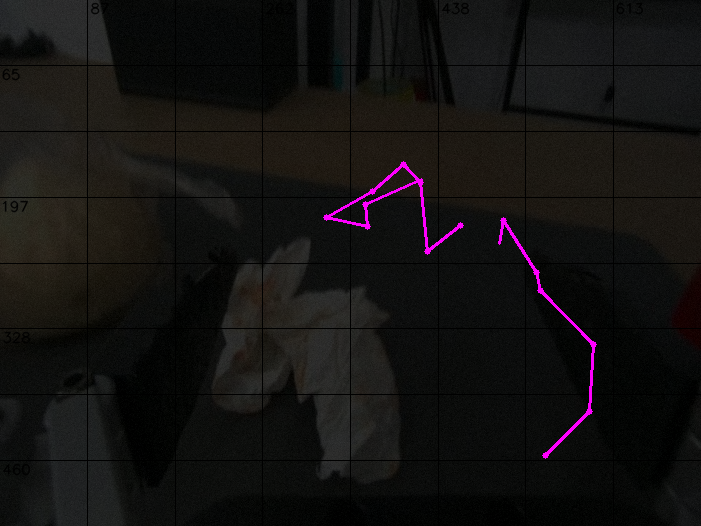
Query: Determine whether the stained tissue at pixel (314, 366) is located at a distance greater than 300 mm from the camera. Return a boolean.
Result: false
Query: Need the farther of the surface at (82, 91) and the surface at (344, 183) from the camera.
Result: the surface at (82, 91)
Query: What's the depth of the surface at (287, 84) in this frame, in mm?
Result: 485 mm
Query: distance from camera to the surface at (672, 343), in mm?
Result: 78 mm
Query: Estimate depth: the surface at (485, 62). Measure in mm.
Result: 2499 mm
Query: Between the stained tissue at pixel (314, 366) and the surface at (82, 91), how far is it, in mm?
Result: 495 mm
